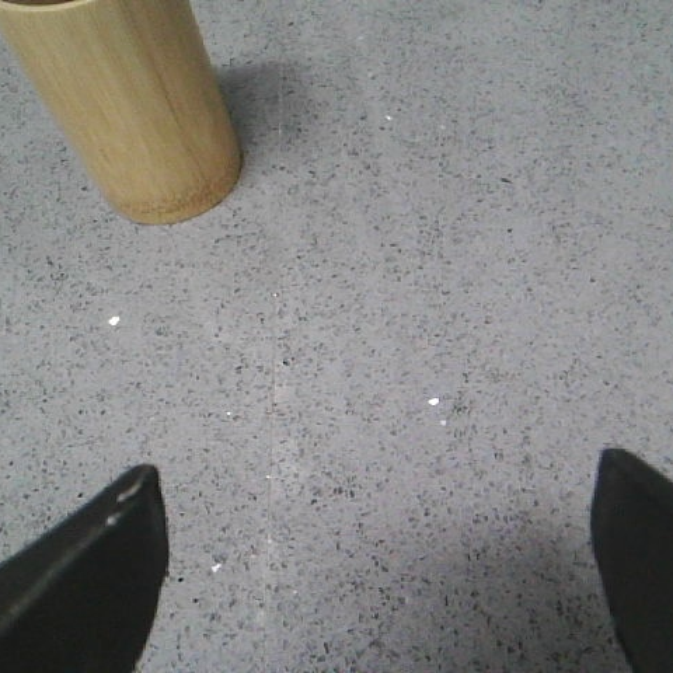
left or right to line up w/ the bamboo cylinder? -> Hmm, left.
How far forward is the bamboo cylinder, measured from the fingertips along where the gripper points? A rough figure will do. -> Looks like 20 cm.
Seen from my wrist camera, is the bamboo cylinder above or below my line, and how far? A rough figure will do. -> Offset is 7 cm up.
